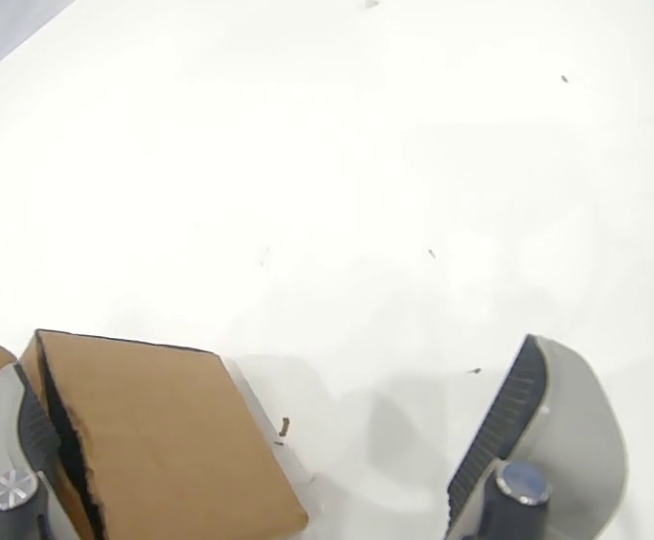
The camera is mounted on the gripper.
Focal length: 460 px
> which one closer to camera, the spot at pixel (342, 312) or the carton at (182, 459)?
The carton at (182, 459) is nearer the lens.
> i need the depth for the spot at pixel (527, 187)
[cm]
It's 18.3 centimeters away.
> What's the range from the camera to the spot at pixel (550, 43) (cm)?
Somewhere near 20.1 centimeters.
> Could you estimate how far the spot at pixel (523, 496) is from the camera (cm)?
Depth: 7.8 centimeters.
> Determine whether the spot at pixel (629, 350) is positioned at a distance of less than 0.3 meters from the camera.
Yes
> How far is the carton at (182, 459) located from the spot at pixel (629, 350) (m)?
It's about 0.136 meters.
